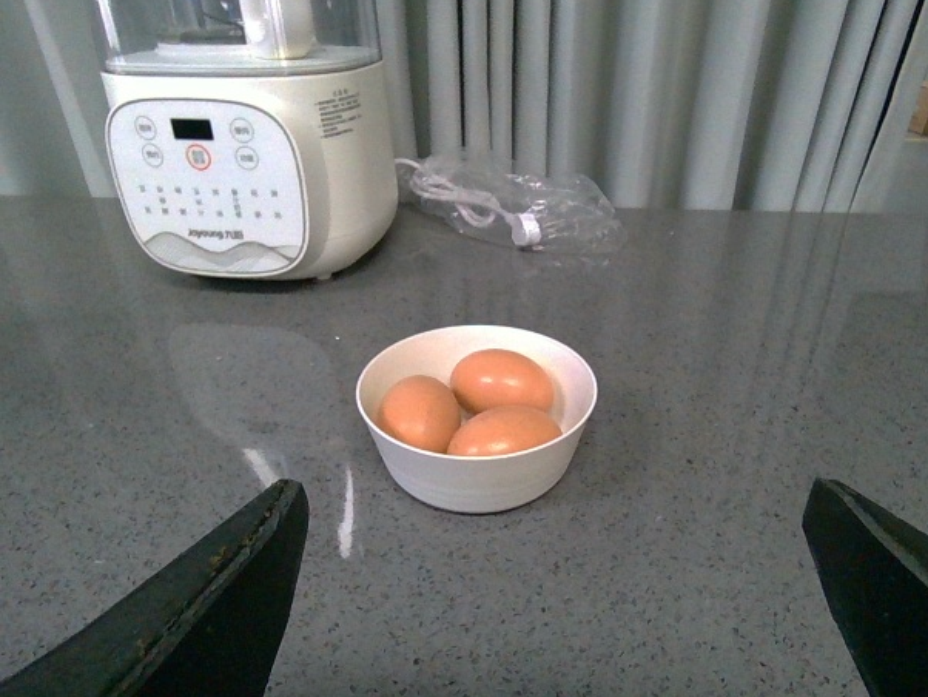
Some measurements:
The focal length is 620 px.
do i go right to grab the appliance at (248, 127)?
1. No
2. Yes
1. No
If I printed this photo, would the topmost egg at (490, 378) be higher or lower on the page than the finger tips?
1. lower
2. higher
2. higher
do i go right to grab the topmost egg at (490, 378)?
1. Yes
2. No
2. No
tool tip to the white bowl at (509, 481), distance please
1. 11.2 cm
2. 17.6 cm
2. 17.6 cm
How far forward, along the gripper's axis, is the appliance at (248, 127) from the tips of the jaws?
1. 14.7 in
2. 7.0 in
1. 14.7 in
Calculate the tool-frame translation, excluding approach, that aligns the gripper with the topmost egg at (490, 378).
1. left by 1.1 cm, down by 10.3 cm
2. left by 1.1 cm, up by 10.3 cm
1. left by 1.1 cm, down by 10.3 cm
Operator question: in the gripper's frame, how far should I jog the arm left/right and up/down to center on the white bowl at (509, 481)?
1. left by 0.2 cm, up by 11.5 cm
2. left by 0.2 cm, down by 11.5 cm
2. left by 0.2 cm, down by 11.5 cm
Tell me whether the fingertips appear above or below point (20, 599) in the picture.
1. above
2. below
1. above
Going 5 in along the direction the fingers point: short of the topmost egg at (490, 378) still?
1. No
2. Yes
2. Yes
